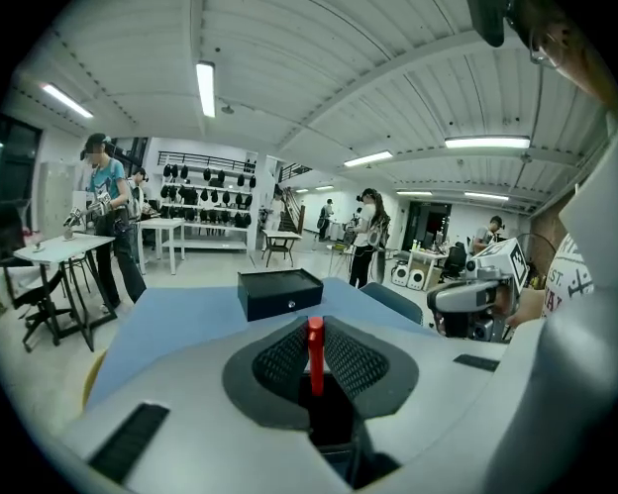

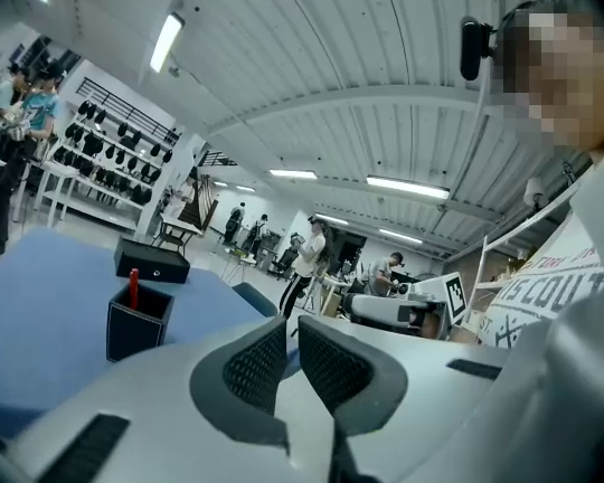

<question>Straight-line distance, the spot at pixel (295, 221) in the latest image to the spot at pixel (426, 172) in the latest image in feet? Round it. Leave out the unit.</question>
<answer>11</answer>
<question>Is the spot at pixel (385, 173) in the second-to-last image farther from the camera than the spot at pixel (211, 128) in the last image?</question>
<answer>yep</answer>
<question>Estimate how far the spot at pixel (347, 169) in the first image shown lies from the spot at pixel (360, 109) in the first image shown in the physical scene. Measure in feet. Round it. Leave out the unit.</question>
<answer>8</answer>
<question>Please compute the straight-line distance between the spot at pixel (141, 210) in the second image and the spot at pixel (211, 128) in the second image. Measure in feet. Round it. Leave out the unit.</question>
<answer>7</answer>
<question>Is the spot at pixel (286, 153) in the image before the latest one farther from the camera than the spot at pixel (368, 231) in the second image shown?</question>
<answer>nope</answer>
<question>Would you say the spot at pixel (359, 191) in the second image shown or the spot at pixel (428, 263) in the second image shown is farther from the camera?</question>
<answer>spot at pixel (428, 263) in the second image shown</answer>
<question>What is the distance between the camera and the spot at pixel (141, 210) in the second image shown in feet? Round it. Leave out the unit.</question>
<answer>8</answer>
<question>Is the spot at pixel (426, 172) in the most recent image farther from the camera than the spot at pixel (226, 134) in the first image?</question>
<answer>nope</answer>
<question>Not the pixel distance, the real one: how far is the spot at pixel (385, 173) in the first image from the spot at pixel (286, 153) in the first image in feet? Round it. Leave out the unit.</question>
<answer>9</answer>
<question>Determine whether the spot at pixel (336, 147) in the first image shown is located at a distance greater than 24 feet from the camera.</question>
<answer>nope</answer>
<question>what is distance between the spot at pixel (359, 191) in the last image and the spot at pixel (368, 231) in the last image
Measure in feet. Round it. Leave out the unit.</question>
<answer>6</answer>
